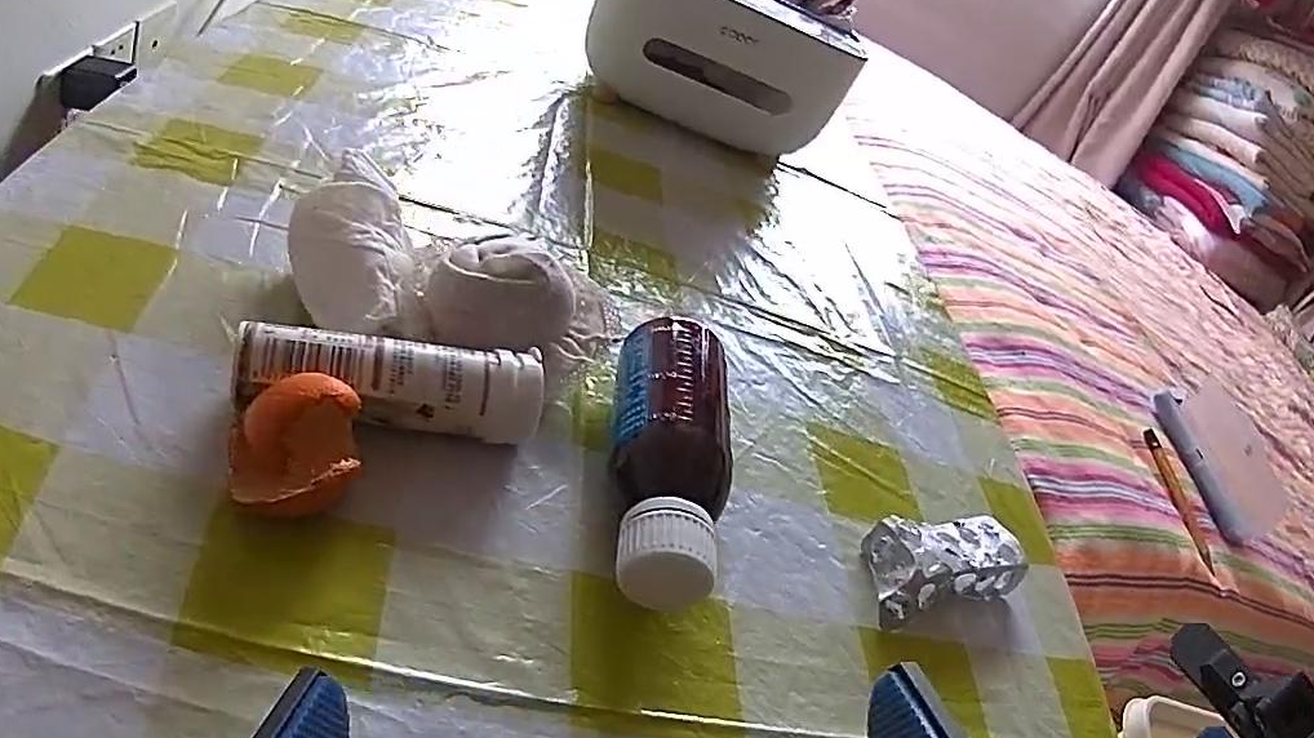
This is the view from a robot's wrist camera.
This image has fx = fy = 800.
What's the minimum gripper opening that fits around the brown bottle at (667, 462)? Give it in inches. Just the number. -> 1.6
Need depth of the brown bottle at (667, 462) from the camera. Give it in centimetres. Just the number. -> 25.5
